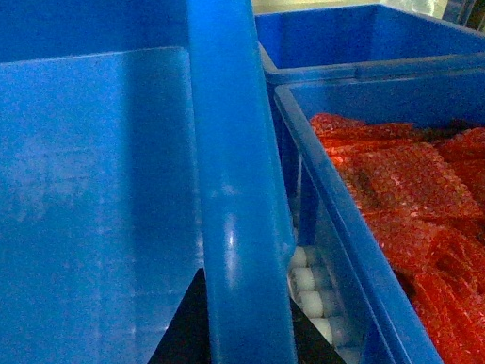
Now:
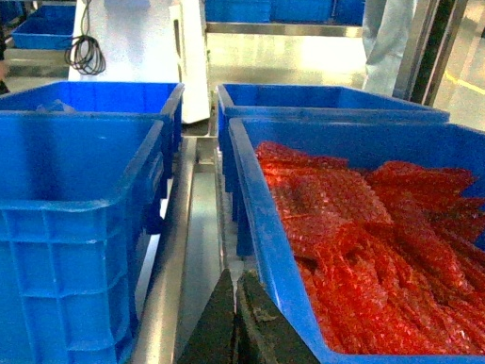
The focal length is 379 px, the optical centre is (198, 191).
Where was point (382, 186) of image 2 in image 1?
[460, 160]
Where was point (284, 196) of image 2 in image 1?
[351, 184]
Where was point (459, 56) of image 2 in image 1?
out of view
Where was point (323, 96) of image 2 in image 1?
[357, 20]
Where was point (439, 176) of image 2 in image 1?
out of view
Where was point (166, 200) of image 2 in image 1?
hidden
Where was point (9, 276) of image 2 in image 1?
hidden
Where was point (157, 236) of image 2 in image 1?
hidden
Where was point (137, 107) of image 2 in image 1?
hidden
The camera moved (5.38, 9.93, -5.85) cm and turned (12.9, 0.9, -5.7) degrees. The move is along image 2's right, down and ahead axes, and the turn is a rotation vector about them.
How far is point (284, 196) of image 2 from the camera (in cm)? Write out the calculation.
Same point in image 1: (351, 184)
Lens distortion: small
Without the rotation = (351, 184) rotated by (-12.9, -0.9, 5.7) degrees = (344, 286)
Disparity in y = 286 - 196 = 90 px
Pixels from centre = 286 - 191 = 95 px
Depth = (focal length · move down - pixels from centre · move ahead) / disparity = (379 · 9.93 - 95 · (-5.85)) / 90 = (3763.47 - (-555.75)) / 90 = 4319.22 / 90 = 48.0 cm
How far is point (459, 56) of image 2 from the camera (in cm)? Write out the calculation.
Same point in image 1: out of view, so can't triangulate
Depth by eye ≈ 78.7 cm
